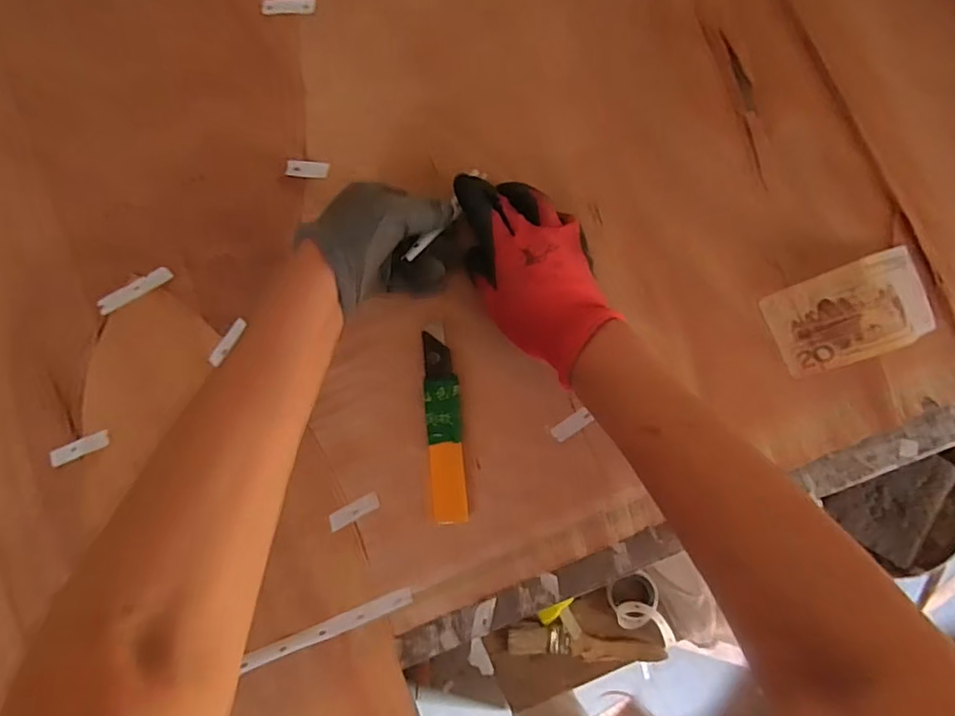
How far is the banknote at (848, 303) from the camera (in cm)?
42.7
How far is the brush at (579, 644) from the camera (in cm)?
61.7
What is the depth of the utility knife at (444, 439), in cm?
45.1
